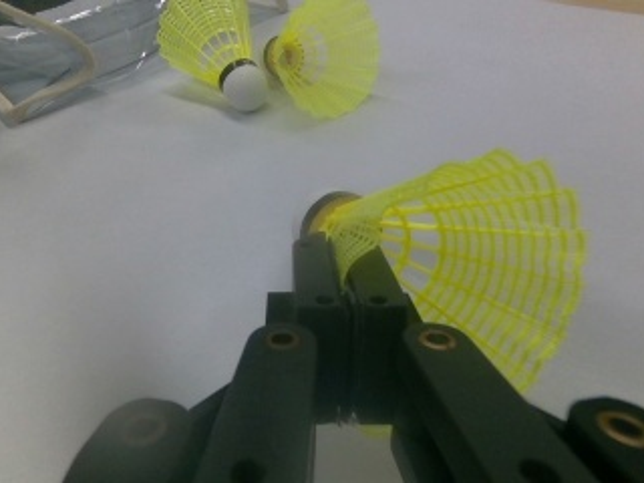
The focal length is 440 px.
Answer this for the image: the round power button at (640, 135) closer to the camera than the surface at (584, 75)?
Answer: I don't see the round power button anywhere in the frame.
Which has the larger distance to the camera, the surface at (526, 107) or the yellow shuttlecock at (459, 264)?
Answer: the surface at (526, 107)
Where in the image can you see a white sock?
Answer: I can't spot any white sock.
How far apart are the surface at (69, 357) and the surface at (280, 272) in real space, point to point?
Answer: 0.083 m
